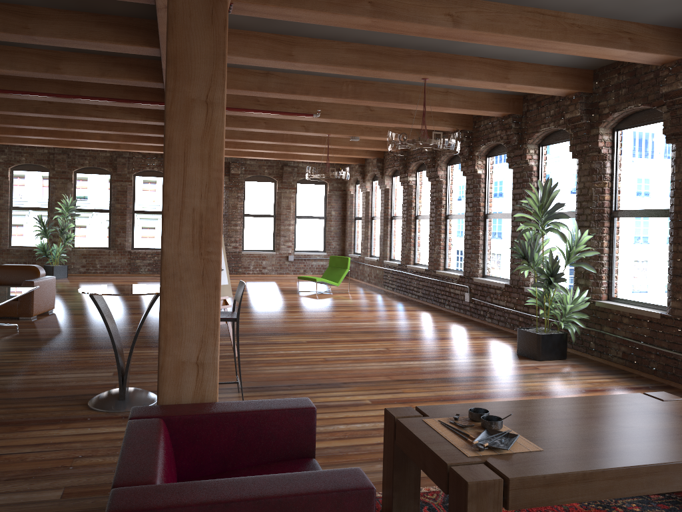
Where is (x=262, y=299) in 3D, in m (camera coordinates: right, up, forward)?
(-1.55, -1.38, 11.60)

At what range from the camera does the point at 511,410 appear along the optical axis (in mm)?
3032

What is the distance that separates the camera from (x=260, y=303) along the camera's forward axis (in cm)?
1091

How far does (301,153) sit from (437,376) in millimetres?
8598

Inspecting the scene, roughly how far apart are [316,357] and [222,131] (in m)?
4.16

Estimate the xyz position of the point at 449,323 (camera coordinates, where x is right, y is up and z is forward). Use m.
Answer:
(1.70, -1.48, 9.21)

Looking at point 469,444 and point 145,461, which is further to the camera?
point 469,444

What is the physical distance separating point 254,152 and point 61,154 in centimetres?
498

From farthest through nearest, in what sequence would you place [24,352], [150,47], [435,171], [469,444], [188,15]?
[435,171] > [24,352] > [150,47] > [188,15] > [469,444]

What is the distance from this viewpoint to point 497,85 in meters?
6.70

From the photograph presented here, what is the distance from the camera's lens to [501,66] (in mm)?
6625

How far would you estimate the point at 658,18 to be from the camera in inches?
206

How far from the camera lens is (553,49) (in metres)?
5.33

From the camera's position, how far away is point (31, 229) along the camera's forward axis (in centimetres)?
1522

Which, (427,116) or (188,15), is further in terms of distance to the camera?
(427,116)

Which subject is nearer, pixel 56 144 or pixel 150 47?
pixel 150 47

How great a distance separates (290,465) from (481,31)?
12.4 feet

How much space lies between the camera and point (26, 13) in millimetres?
5336

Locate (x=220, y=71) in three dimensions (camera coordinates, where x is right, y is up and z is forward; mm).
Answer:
(-600, 782, 2927)

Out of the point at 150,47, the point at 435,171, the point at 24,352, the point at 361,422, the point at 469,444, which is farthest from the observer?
the point at 435,171

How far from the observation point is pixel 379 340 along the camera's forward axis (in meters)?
7.69

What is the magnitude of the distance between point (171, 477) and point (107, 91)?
280 inches

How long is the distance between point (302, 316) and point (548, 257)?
4.04m
